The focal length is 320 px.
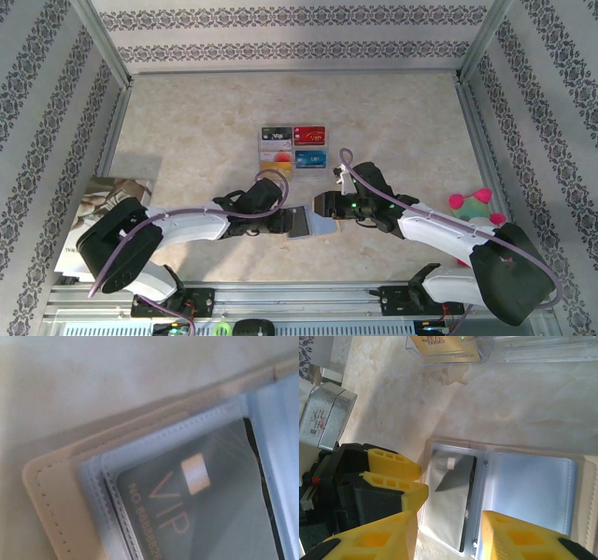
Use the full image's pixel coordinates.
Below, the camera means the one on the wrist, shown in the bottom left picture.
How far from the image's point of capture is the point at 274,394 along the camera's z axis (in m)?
0.129

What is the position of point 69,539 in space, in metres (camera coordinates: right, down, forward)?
(-0.024, 0.028, 0.091)

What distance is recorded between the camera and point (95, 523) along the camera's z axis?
93 millimetres

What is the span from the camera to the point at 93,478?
9.3cm

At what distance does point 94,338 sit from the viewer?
0.327ft

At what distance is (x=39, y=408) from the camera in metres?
0.091

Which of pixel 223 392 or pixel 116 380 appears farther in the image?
pixel 223 392

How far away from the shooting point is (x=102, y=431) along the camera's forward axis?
3.93 inches

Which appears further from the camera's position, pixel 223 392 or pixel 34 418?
pixel 223 392

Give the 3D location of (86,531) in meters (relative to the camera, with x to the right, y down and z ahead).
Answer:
(-0.019, 0.025, 0.093)

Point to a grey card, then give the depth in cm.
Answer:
(195,526), 10.4 cm

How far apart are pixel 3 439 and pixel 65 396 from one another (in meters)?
0.022

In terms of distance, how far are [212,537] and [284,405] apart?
0.061 metres

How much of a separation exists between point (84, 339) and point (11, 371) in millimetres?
24

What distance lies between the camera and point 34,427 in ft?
0.296

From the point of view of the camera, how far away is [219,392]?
12.2cm

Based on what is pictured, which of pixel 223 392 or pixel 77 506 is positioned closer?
pixel 77 506

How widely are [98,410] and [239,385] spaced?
59 millimetres
